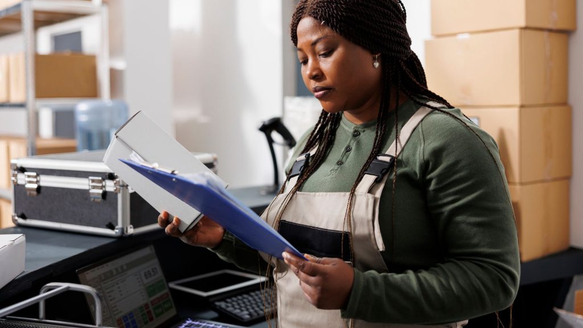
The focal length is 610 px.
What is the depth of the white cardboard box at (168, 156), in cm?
125.0
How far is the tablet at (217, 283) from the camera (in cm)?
201.8
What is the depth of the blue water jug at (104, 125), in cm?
334.0
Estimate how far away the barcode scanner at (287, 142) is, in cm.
260.9
